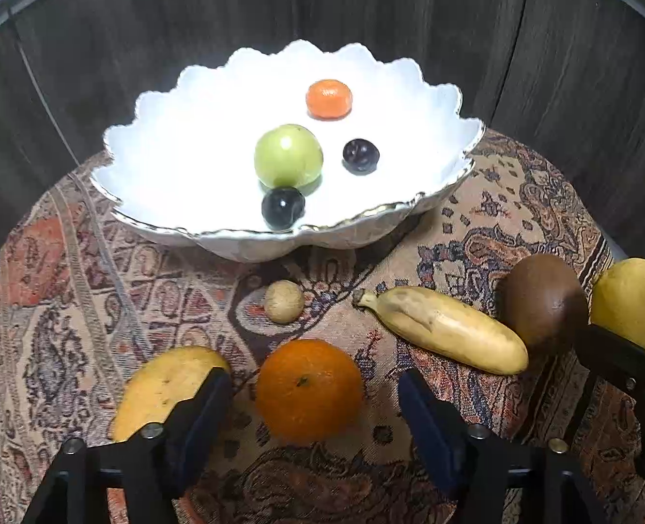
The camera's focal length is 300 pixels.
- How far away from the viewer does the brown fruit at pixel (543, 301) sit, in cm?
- The depth is 12.5cm.
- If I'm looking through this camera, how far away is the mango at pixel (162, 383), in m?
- It's about 0.112m away.
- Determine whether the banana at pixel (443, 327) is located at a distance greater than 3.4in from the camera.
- yep
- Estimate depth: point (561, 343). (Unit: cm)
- About 11.9cm.
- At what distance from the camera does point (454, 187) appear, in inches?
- The depth is 5.7in.
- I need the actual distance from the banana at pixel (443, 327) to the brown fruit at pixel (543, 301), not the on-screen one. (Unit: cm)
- It comes to 5.9cm.
